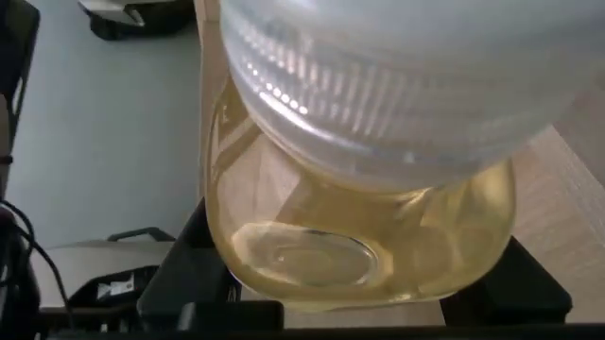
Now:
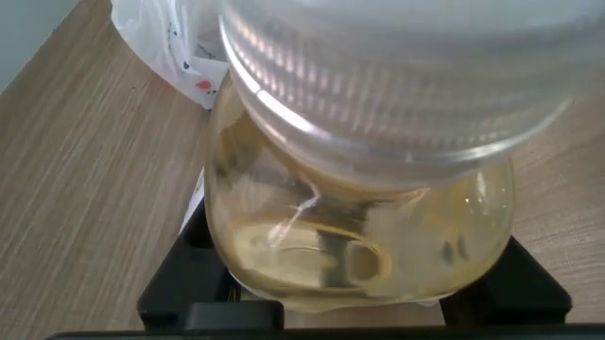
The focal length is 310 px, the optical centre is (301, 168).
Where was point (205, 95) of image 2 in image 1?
hidden
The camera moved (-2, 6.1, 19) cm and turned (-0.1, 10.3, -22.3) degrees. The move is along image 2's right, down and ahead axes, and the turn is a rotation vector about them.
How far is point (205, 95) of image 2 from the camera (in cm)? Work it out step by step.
Match in image 1: hidden, so can't triangulate
Estimated depth: about 27.8 cm
